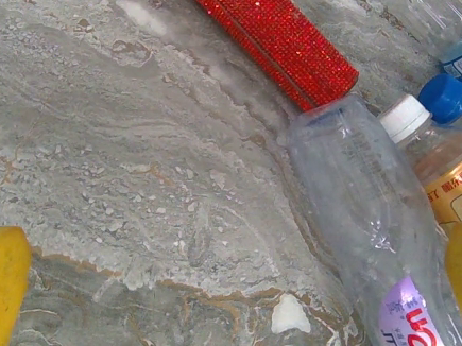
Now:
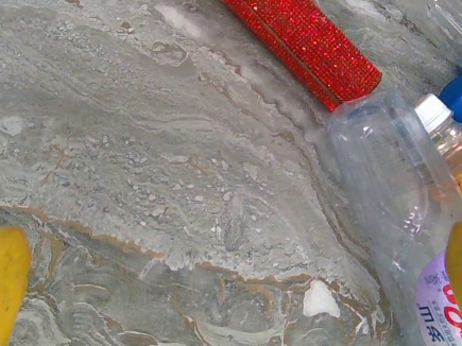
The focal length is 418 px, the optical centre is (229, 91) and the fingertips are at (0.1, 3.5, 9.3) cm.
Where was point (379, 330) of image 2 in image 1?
[351, 344]
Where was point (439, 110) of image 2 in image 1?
[416, 113]
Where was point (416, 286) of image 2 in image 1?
[380, 311]
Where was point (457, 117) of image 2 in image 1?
[437, 117]
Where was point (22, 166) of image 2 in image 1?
out of view
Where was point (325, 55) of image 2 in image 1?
[298, 54]
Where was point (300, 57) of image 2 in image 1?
[271, 56]
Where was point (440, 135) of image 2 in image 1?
[418, 138]
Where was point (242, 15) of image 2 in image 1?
[211, 11]
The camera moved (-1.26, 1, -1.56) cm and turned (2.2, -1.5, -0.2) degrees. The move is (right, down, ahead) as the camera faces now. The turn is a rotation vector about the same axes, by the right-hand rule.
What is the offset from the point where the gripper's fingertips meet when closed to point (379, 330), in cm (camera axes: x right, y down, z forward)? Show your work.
In image 1: (351, 344)
Lens distortion: small
Without the rotation = (351, 344) rotated by (-2.2, 1.5, 0.2) degrees = (365, 369)
Parallax in y = 369 - 330 = 39 px
Pixels from centre = 369 - 91 = 278 px
Depth = (focal length * move down - pixels from centre * move ahead) / parallax = (418 * 1 - 278 * (-1.56)) / 39 = (418 - (-433.68)) / 39 = 851.68 / 39 = 21.8 cm
Right of the camera ~ 7.9 cm
Down from the camera ~ 12.6 cm
Offset = (right, down, depth) - fingertips = (7.9, 12.6, 21.8) - (0.1, 3.5, 9.3) = (7.8, 9.1, 12.5) cm
Would closing now pinch that exact spot? no
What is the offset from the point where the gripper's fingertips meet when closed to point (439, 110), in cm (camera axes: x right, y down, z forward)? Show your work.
In image 1: (416, 113)
Lens distortion: small
Without the rotation = (416, 113) rotated by (-2.2, 1.5, 0.2) degrees = (430, 130)
Parallax in y = 130 - 110 = 20 px
Pixels from centre = 130 - 91 = 39 px
Depth = (focal length * move down - pixels from centre * move ahead) / parallax = (418 * 1 - 39 * (-1.56)) / 20 = (418 - (-60.84)) / 20 = 478.84 / 20 = 23.9 cm
Right of the camera = (x - centre x) * depth / focal length = (439 - 229) * 23.9 / 418 = 12.0 cm
Down from the camera = (y - centre y) * depth / focal length = (110 - 91) * 23.9 / 418 = 1.1 cm
Offset = (right, down, depth) - fingertips = (12.0, 1.1, 23.9) - (0.1, 3.5, 9.3) = (11.9, -2.4, 14.6) cm
Would closing now pinch that exact spot? no
